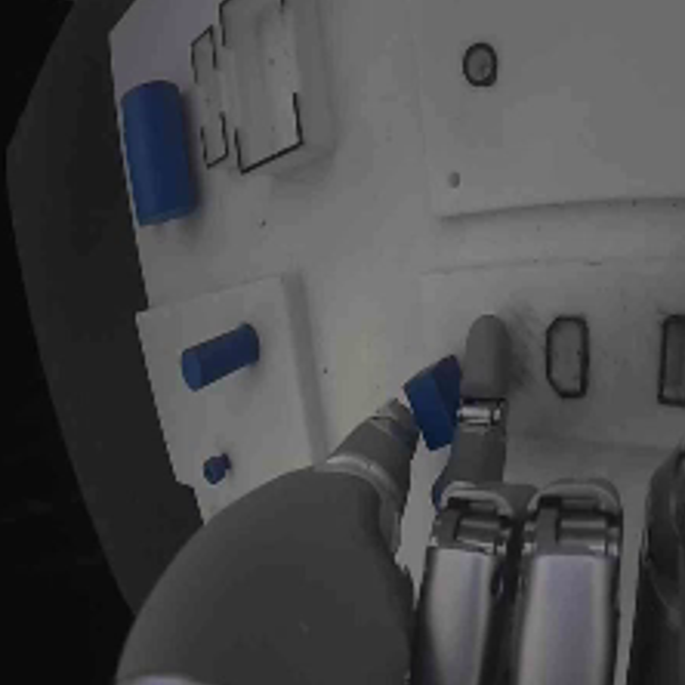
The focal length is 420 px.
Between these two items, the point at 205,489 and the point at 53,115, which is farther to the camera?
the point at 53,115

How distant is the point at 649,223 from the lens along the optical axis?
0.357ft

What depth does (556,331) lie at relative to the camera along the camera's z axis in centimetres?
12.8

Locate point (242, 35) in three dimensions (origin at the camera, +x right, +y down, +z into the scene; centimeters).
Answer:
(-4.6, -11.1, 17.4)

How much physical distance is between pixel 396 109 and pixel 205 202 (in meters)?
0.122

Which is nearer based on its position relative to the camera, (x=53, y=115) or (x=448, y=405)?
(x=448, y=405)

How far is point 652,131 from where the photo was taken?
9.9cm

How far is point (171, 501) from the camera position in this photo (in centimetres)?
34.5

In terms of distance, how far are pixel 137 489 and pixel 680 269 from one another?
44.3cm

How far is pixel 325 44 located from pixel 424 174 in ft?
0.211

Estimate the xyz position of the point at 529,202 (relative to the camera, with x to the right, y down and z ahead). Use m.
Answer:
(0.058, -0.038, 0.126)

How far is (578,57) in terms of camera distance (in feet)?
0.354

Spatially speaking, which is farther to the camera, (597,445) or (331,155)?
(331,155)

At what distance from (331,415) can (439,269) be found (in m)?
0.082

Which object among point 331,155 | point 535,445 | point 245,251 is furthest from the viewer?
point 245,251

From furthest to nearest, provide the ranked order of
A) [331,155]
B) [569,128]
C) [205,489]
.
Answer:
[205,489], [331,155], [569,128]

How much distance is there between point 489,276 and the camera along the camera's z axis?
0.140 metres

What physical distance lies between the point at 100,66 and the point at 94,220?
0.101 meters

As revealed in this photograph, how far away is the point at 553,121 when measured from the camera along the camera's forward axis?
0.117 m

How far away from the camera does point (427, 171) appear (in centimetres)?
15.1

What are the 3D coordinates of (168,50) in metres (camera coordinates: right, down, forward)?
(-0.104, -0.141, 0.226)

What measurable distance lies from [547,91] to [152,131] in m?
0.188

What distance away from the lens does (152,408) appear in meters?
0.327
